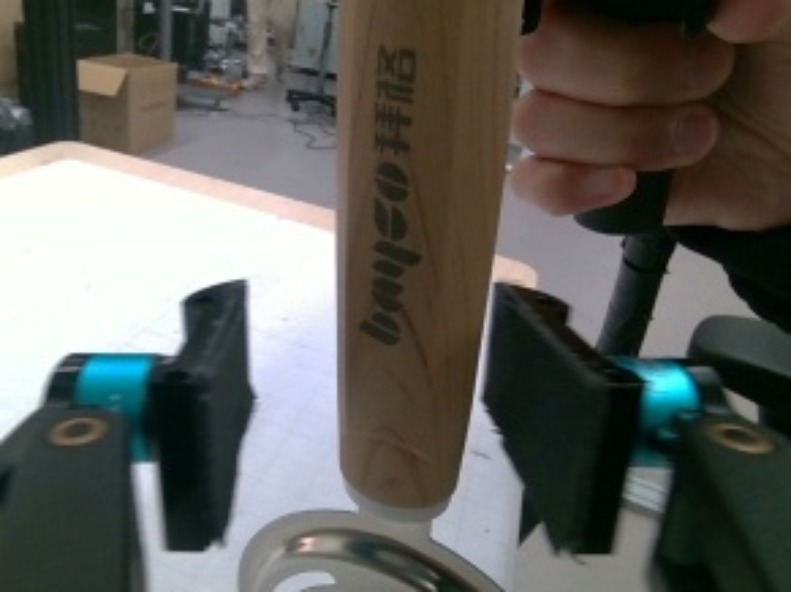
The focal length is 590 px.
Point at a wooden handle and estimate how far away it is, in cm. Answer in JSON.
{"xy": [430, 25], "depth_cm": 7.2}
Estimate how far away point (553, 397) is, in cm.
8.4
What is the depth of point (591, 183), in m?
0.15
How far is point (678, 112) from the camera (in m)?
0.14
